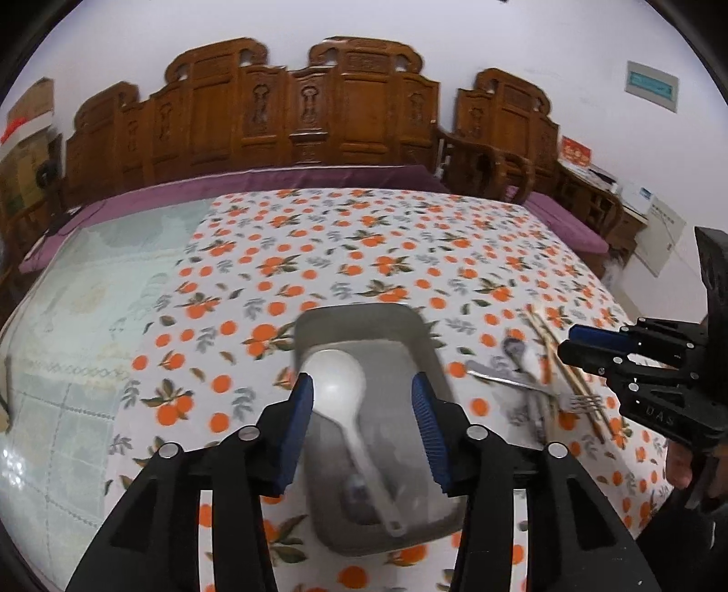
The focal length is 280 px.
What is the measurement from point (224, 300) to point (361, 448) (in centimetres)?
24.7

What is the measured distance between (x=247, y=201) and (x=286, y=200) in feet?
0.30

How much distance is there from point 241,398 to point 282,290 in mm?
156

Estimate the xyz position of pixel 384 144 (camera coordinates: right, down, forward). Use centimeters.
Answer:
(9.5, -74.9, 110.7)

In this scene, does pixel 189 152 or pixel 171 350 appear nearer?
pixel 171 350

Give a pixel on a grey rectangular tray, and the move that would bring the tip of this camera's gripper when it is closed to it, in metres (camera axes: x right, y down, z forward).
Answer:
(355, 314), offset (-0.007, -0.030, 0.143)

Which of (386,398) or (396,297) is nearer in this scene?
(386,398)

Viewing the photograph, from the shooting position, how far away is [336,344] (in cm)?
29.2

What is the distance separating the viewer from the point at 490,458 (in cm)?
6.6

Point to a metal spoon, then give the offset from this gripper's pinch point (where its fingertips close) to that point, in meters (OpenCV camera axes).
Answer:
[514,346], offset (0.190, 0.011, 0.182)

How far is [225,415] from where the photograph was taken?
8.83 inches

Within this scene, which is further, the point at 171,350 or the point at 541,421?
the point at 171,350

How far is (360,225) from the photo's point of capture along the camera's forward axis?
0.49 m

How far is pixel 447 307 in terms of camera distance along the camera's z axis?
1.167 ft

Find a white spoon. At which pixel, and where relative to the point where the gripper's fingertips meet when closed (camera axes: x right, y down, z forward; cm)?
[335,378], offset (-2.4, 2.5, 10.7)

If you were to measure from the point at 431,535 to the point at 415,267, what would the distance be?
1.144ft

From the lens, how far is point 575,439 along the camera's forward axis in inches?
8.76

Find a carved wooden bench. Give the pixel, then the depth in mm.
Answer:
(296, 114), 982 mm

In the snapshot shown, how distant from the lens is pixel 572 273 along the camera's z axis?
1.541ft

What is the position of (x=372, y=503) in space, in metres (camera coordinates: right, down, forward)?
(0.007, 0.150, 0.179)

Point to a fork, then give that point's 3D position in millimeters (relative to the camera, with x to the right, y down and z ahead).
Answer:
(587, 403), at (283, 118, 254)

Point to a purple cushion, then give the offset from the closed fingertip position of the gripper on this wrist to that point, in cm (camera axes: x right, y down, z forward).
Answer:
[319,176], offset (-17.1, -55.3, 85.8)

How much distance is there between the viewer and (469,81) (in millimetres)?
984
